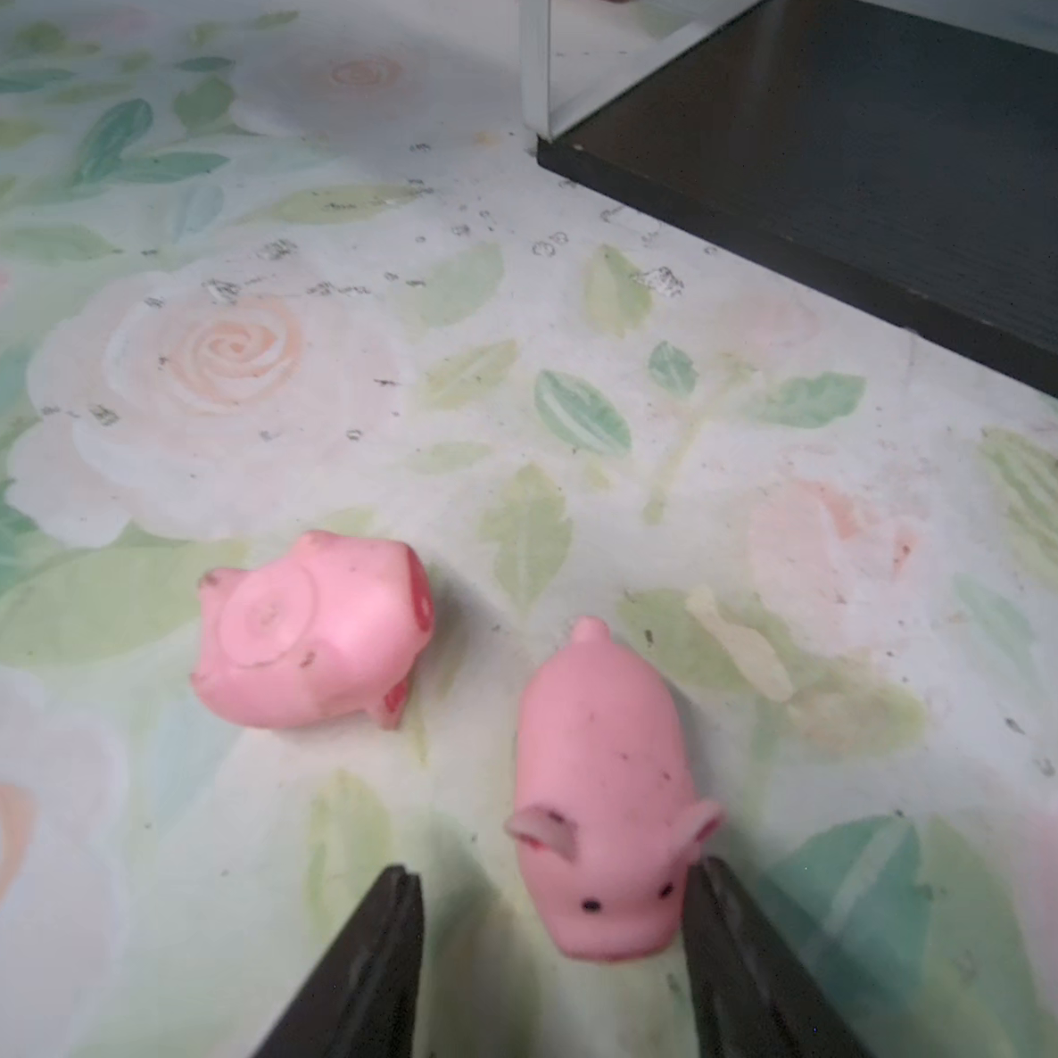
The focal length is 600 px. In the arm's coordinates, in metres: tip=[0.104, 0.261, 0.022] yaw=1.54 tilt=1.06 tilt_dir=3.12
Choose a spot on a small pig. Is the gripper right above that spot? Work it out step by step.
Small pig: pixel (318, 628)
Going straight down, the gripper lands at: (539, 884)
Offset right in the image ≈ -0.037 m
Offset up in the image ≈ 0.034 m
Image right, in the arm's axes = (cos(yaw), sin(yaw)) = (cos(1.54), sin(1.54)) = (0.031, 1.000)
Image up, in the arm's axes = (-sin(yaw), cos(yaw)) = (-1.000, 0.031)
Move = offset right × image right + offset up × image up = -0.037 × (0.031, 1.000) + 0.034 × (-1.000, 0.031) = (-0.035, -0.036) m
Target = tip + move = (0.104, 0.261) + (-0.035, -0.036) = (0.069, 0.225) m
Length of the move = √((-0.035)² + (-0.036)²) = 0.050 m
Lined up (within 0.02 m)? 0.050 ≥ 0.02, so no
